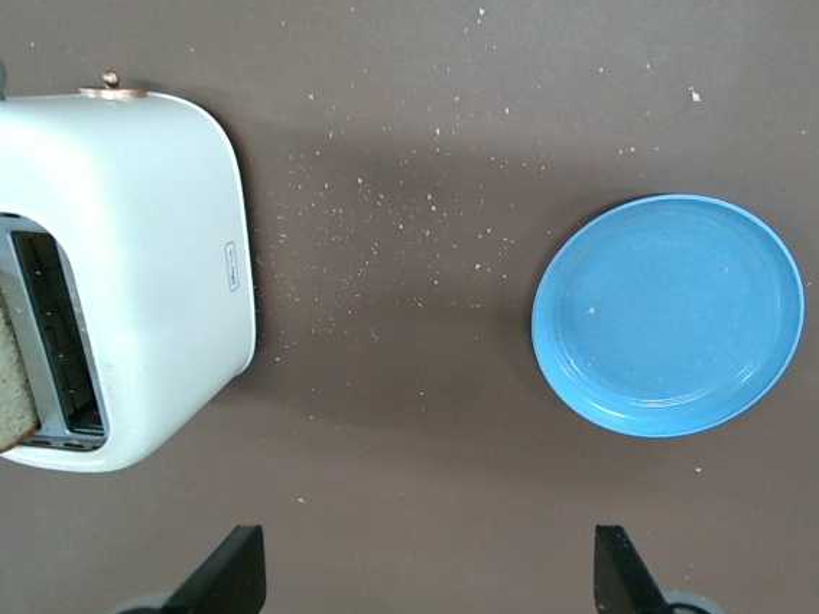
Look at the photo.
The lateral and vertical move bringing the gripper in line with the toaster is 17.9 cm to the left and 7.2 cm up.
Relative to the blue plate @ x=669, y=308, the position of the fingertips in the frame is lower.
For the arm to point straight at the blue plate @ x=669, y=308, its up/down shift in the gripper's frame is 5.2 cm up.
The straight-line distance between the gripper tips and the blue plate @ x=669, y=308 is 32.4 cm.
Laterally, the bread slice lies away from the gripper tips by 25.9 cm to the left.
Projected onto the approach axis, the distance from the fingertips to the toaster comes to 15.0 cm.
